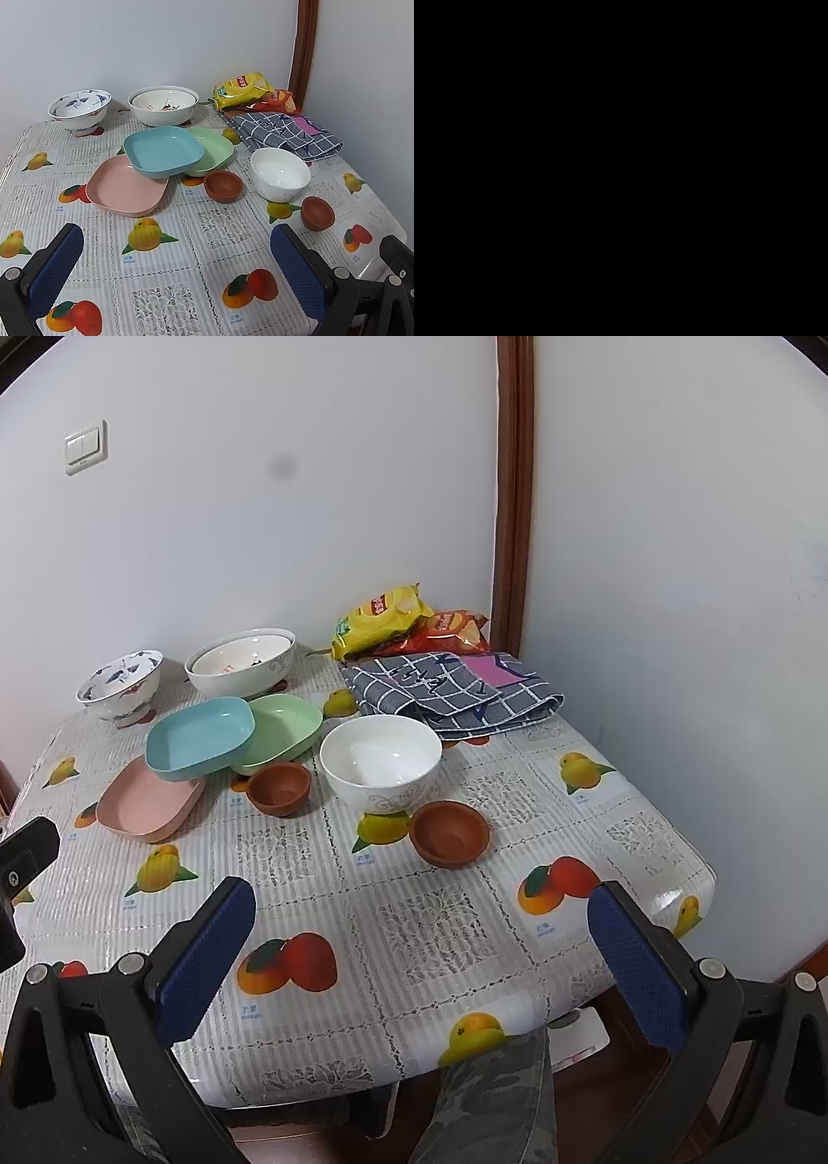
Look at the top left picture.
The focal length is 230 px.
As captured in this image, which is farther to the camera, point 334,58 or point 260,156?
point 334,58

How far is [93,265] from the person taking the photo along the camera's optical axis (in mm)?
277

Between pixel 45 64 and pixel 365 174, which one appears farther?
pixel 365 174

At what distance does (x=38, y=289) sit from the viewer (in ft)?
0.183

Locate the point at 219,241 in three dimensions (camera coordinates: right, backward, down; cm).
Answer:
(2.1, -34.2, 11.5)

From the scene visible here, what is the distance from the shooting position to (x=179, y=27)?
1.907ft

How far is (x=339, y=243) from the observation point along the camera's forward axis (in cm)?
35.0

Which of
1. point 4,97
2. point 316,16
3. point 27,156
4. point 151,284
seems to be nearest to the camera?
point 151,284

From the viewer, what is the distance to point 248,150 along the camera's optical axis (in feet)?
1.781

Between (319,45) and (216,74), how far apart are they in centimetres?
41.9

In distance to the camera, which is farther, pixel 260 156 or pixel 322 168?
pixel 322 168

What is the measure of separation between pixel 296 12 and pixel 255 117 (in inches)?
19.68

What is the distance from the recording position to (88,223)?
0.333m

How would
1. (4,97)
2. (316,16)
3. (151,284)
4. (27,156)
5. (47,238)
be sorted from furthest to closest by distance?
1. (316,16)
2. (4,97)
3. (27,156)
4. (47,238)
5. (151,284)

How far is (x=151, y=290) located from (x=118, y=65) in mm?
606

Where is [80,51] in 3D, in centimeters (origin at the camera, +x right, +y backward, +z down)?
(-36.0, -51.6, -34.3)

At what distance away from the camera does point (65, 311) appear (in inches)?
8.36

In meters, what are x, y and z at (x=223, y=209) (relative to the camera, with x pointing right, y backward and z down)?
(0.030, -0.395, 0.075)

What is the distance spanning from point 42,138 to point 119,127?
0.237 m

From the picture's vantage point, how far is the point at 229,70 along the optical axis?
28.49 inches

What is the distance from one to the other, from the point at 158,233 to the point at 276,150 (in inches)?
11.31

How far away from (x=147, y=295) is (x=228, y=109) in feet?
1.876

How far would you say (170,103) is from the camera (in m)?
0.667
